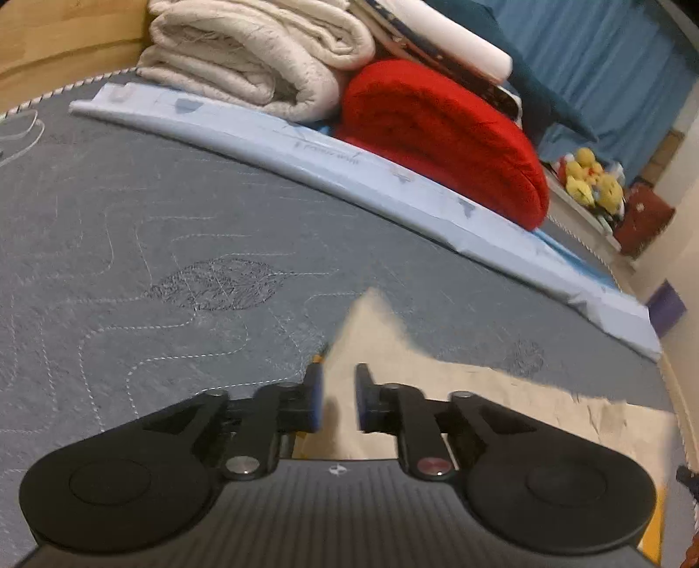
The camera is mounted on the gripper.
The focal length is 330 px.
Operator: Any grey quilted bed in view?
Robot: Yep
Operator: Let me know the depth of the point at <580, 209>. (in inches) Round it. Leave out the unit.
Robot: 44
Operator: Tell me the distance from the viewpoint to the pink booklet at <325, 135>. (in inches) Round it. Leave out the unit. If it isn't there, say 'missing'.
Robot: missing
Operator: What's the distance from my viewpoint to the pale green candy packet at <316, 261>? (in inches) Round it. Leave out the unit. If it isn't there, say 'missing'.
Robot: missing
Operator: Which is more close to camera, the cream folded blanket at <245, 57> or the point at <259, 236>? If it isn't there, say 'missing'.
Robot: point at <259, 236>
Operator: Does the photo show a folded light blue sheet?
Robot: Yep
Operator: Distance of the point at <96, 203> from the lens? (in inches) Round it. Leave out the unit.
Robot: 12
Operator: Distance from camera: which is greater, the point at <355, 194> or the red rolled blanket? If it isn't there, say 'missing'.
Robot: red rolled blanket
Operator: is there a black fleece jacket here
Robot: Nope
